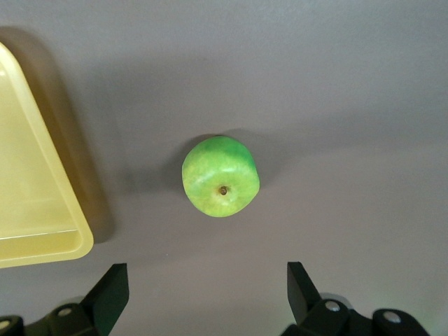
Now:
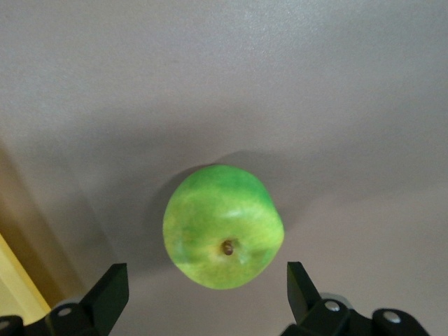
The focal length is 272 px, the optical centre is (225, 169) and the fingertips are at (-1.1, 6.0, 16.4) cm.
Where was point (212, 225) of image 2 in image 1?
[217, 175]
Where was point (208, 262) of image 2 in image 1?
[210, 197]
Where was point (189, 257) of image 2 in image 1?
[198, 192]
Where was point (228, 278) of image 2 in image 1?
[220, 210]
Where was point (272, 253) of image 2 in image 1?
[250, 198]
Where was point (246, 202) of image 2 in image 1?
[240, 164]
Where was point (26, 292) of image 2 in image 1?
[74, 196]
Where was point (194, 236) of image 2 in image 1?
[205, 180]
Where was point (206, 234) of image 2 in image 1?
[212, 179]
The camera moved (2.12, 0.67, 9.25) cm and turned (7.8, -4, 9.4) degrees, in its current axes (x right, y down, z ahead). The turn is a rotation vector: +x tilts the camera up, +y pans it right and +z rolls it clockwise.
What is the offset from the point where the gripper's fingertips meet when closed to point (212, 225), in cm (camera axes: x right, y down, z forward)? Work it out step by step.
Match in image 1: (217, 175)
Lens distortion: small
Without the rotation = (217, 175) rotated by (-7.8, 4, -9.4) degrees = (240, 212)
Disparity in x = 240 - 212 = 28 px
Pixels from centre = 240 - 225 = 15 px
Depth = (focal length * move right - pixels from centre * move ahead) / disparity = (272 * 2.12 - 15 * 9.25) / 28 = (576.64 - 138.75) / 28 = 437.89 / 28 = 15.6 cm
Right of the camera = (x - centre x) * depth / focal length = (212 - 225) * 15.6 / 272 = -0.7 cm
Down from the camera = (y - centre y) * depth / focal length = (225 - 169) * 15.6 / 272 = 3.2 cm
Offset = (right, down, depth) - fingertips = (-0.7, 3.2, 15.6) - (-1.1, 6.0, 16.4) = (0.4, -2.8, -0.8) cm
Between the fingers? no
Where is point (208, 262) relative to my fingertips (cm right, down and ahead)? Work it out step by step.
Match in image 1: (210, 197)
Lens distortion: small
Without the rotation = (210, 197) rotated by (-7.8, 4, -9.4) degrees = (237, 236)
Disparity in x = 237 - 208 = 29 px
Pixels from centre = 237 - 225 = 12 px
Depth = (focal length * move right - pixels from centre * move ahead) / disparity = (272 * 2.12 - 12 * 9.25) / 29 = (576.64 - 111) / 29 = 465.64 / 29 = 16.1 cm
Right of the camera = (x - centre x) * depth / focal length = (208 - 225) * 16.1 / 272 = -1.0 cm
Down from the camera = (y - centre y) * depth / focal length = (262 - 169) * 16.1 / 272 = 5.5 cm
Offset = (right, down, depth) - fingertips = (-1.0, 5.5, 16.1) - (-1.1, 6.0, 16.4) = (0.1, -0.5, -0.3) cm
Between the fingers? yes
